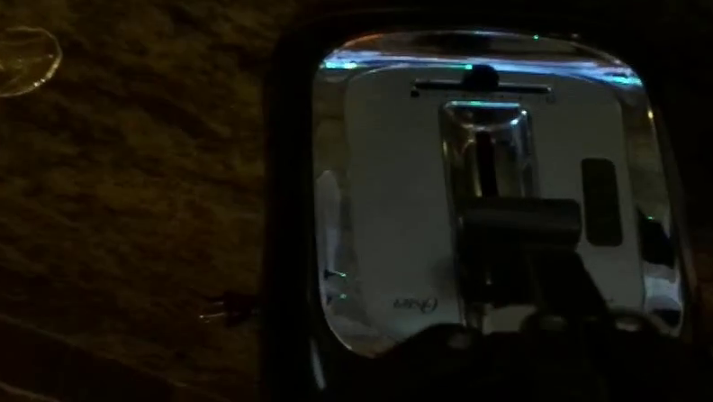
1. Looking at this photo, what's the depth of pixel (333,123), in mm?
245 millimeters
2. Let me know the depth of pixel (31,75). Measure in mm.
329 millimeters
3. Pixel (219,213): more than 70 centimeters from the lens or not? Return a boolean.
false
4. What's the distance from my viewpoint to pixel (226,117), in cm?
35.2 centimeters
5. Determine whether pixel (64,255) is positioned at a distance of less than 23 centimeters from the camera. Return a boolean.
false
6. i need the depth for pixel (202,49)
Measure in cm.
31.8 centimeters
